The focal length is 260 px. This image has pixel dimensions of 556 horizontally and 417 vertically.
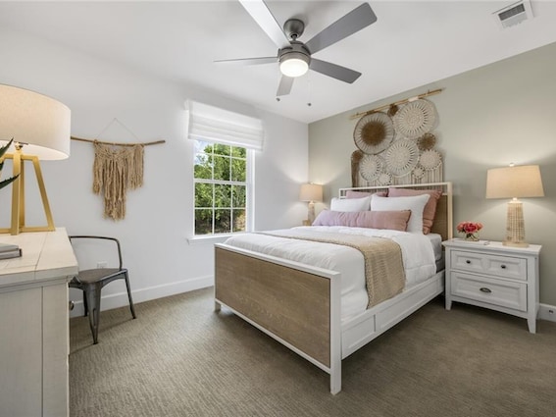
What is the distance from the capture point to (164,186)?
3.06m

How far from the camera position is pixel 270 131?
4089mm

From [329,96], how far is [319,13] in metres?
1.58

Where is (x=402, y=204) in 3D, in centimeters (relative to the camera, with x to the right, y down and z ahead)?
(139, -4, 284)

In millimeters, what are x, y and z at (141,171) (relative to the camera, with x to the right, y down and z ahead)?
(-1505, -412, 2867)

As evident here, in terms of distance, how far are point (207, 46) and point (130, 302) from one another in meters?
2.49

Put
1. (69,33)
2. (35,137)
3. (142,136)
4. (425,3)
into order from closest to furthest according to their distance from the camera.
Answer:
1. (35,137)
2. (425,3)
3. (69,33)
4. (142,136)

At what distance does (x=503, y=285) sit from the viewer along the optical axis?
87.7 inches

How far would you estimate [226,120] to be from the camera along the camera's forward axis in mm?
3486

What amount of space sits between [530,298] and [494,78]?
7.22 feet

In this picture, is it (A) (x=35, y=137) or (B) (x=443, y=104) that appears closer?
(A) (x=35, y=137)

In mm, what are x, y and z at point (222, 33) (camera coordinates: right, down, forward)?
(-484, -1515, 2238)

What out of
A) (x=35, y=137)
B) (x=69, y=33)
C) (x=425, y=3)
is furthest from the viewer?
(x=69, y=33)

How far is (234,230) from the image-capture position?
150 inches

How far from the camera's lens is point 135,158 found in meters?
2.83

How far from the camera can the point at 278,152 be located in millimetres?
4215

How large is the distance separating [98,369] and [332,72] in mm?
2819

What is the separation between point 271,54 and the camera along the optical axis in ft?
8.39

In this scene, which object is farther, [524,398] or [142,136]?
[142,136]

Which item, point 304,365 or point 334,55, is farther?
point 334,55

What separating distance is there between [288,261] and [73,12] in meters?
2.55

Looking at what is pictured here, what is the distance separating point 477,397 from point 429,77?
3.10 metres

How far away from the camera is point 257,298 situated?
203cm
